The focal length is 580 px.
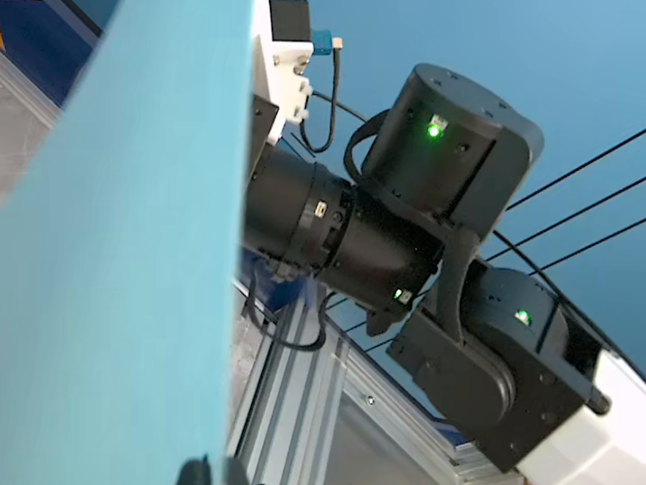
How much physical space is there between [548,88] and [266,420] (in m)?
0.385

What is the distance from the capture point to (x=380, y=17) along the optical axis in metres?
0.495

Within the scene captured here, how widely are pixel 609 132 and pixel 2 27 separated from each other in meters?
0.603

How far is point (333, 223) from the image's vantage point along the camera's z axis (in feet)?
1.057

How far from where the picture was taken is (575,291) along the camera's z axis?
2.054 ft

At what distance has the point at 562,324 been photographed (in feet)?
1.070

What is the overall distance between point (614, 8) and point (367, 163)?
0.270 m

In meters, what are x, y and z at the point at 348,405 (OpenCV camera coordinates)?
(0.019, 0.168, 0.702)

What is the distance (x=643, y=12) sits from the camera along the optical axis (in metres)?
0.462

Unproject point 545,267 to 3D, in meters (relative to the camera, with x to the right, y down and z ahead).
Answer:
(0.206, 0.018, 0.618)

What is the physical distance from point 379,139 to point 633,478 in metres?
0.177

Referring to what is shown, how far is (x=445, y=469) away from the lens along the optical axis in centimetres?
78.5

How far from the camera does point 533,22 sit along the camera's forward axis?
478 mm

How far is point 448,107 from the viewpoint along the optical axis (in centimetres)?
28.4

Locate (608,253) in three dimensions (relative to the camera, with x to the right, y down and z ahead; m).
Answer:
(0.252, 0.003, 0.595)

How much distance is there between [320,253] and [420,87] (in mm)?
98

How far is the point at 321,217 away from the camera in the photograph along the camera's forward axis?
321 millimetres
